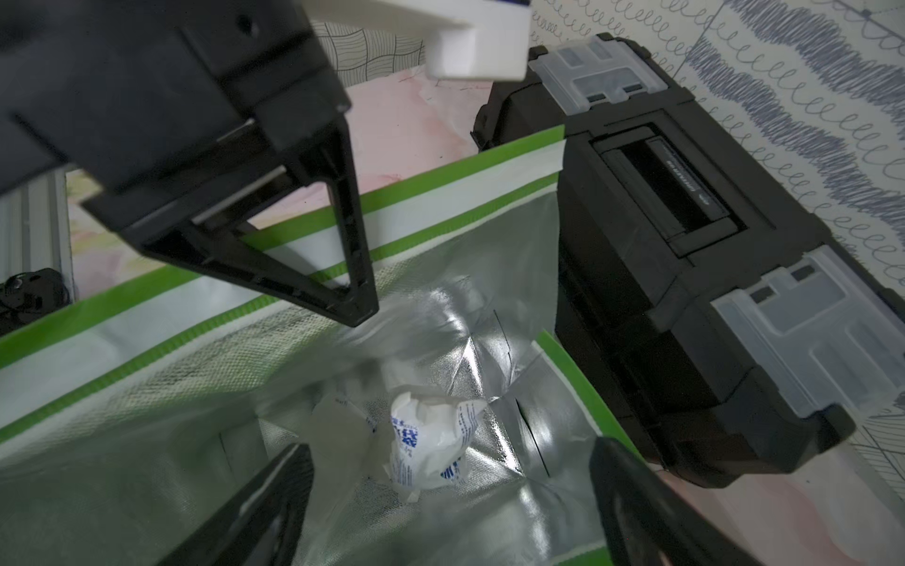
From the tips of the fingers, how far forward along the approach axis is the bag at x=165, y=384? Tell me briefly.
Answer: About 3.1 centimetres, forward only.
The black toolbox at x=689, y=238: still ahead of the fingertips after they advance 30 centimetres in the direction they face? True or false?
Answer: false
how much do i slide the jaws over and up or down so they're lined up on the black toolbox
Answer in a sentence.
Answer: Shift 18.8 centimetres right and 0.1 centimetres up.
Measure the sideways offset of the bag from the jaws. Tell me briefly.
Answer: 11.3 centimetres left.
